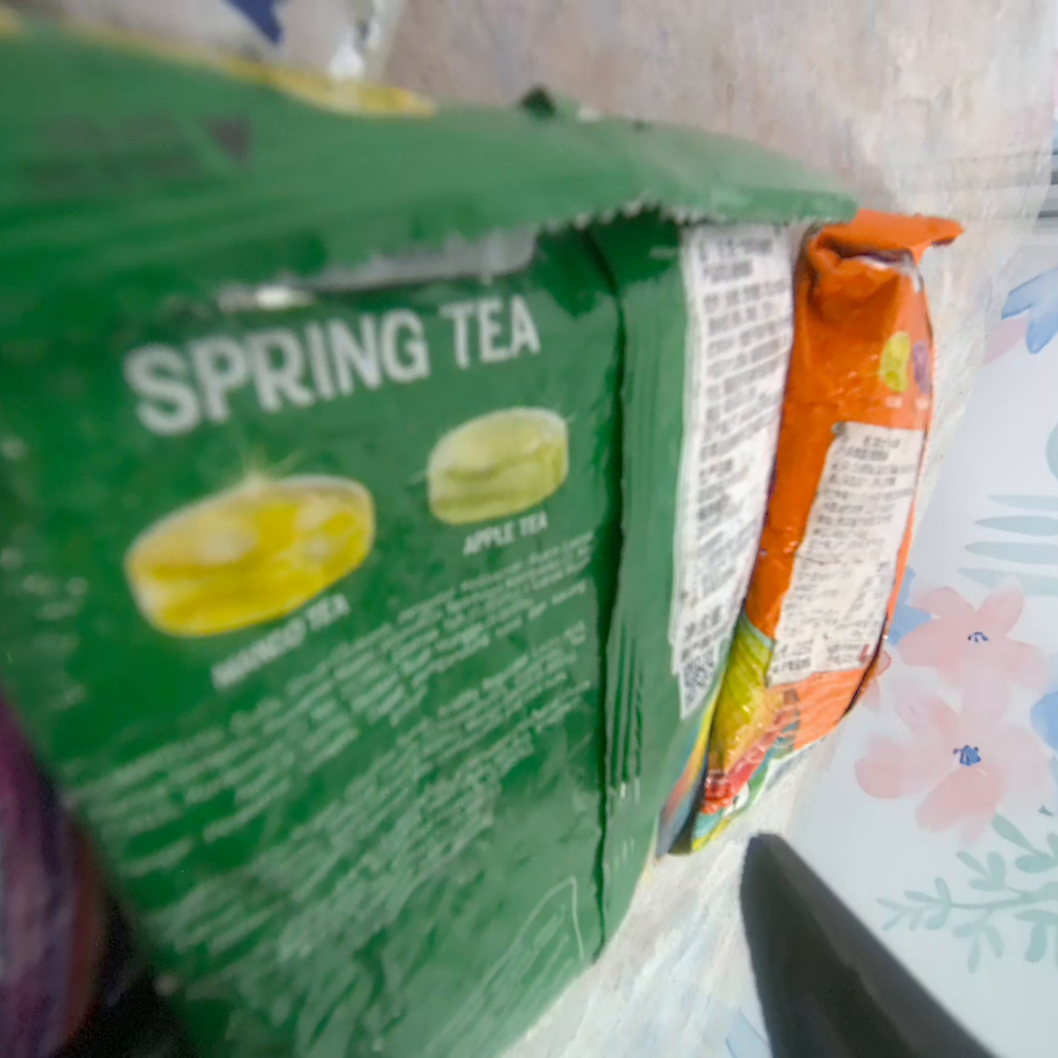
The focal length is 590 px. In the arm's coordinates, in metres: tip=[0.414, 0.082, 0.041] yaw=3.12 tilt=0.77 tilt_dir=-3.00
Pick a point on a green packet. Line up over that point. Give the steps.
Green packet: at (309, 376)
Going straight down, the gripper lands at: (518, 867)
Gap right in the picture ≈ -0.030 m
Gap up in the picture ≈ 0.074 m
Picture right, in the arm's axes = (cos(yaw), sin(yaw)) = (cos(3.12), sin(3.12)) = (-1.000, 0.022)
Picture up, in the arm's axes = (-sin(yaw), cos(yaw)) = (-0.022, -1.000)
Move = gap right × picture right + gap up × picture up = -0.030 × (-1.000, 0.022) + 0.074 × (-0.022, -1.000) = (0.028, -0.075) m
Target = tip + move = (0.414, 0.082) + (0.028, -0.075) = (0.442, 0.007) m
Length of the move = √(0.028² + (-0.075)²) = 0.080 m
Lined up before moving (within 0.02 m)? 0.080 ≥ 0.02, so no
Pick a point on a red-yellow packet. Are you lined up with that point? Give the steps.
Red-yellow packet: at (861, 368)
Going straight down, the gripper lands at: (518, 867)
Gap right in the picture ≈ 0.085 m
Gap up in the picture ≈ 0.067 m
Picture right, in the arm's axes = (cos(yaw), sin(yaw)) = (cos(3.12), sin(3.12)) = (-1.000, 0.022)
Picture up, in the arm's axes = (-sin(yaw), cos(yaw)) = (-0.022, -1.000)
Move = gap right × picture right + gap up × picture up = 0.085 × (-1.000, 0.022) + 0.067 × (-0.022, -1.000) = (-0.086, -0.065) m
Target = tip + move = (0.414, 0.082) + (-0.086, -0.065) = (0.328, 0.017) m
Length of the move = √((-0.086)² + (-0.065)²) = 0.108 m
Lined up (within 0.02 m)? 0.108 ≥ 0.02, so no
